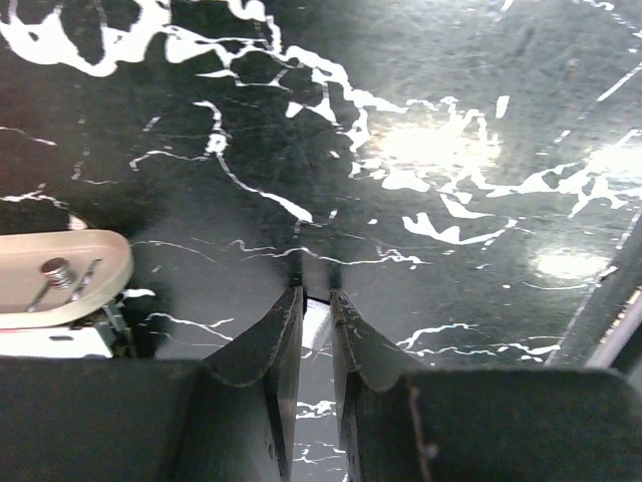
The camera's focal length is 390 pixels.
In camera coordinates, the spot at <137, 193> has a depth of 0.13 meters.
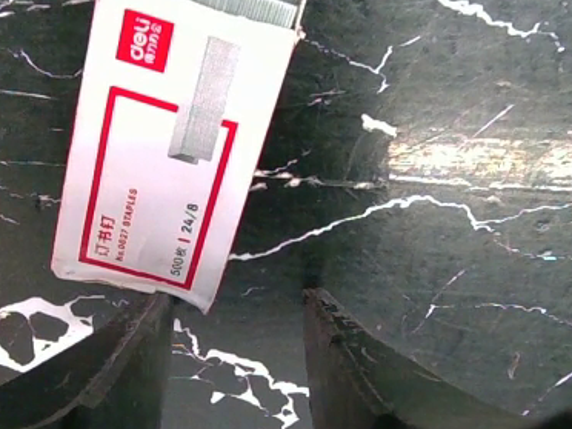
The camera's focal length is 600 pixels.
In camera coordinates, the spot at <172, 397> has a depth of 0.17 meters.
